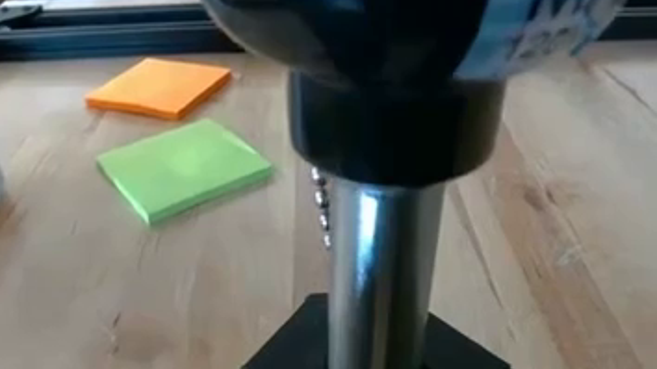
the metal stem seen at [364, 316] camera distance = 66 millimetres
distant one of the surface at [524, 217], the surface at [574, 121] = the surface at [574, 121]
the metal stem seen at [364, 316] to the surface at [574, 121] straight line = 351 millimetres
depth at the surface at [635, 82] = 422 millimetres
